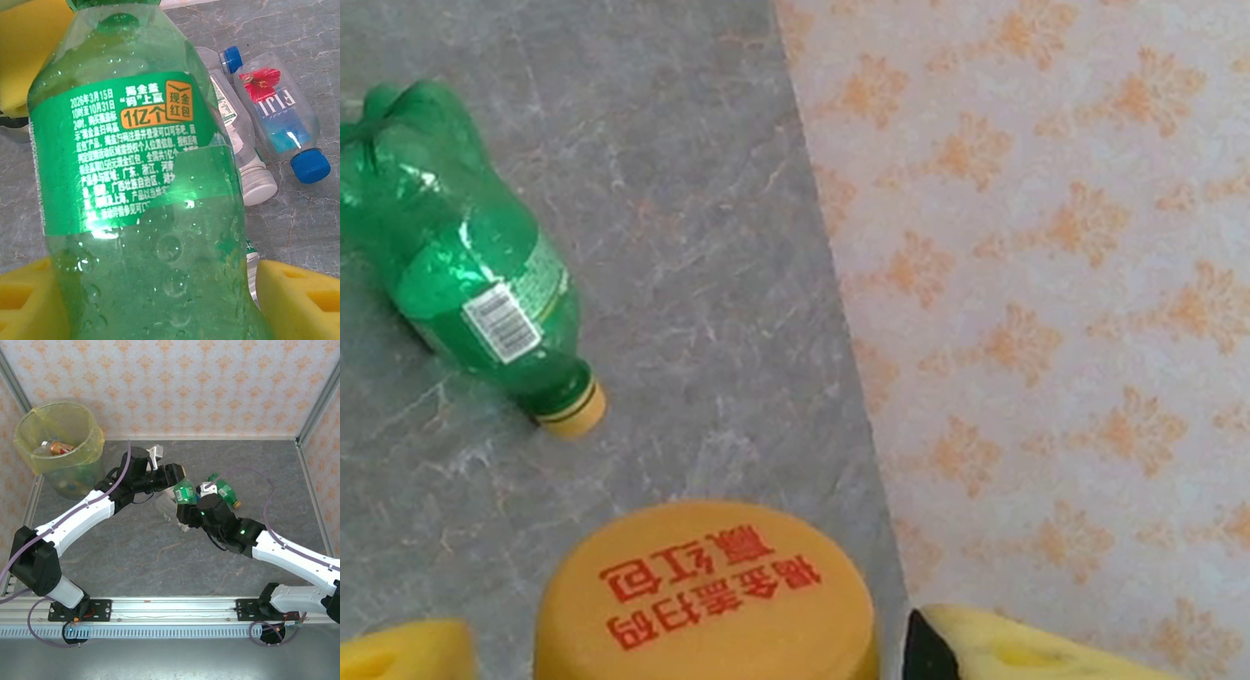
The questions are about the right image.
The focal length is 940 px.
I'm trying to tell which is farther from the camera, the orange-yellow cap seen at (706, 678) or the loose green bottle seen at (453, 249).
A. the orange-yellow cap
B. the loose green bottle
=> B
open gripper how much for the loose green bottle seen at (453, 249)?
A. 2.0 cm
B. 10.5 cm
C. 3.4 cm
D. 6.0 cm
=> D
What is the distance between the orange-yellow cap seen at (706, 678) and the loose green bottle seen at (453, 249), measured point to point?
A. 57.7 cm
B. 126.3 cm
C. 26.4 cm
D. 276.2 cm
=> C
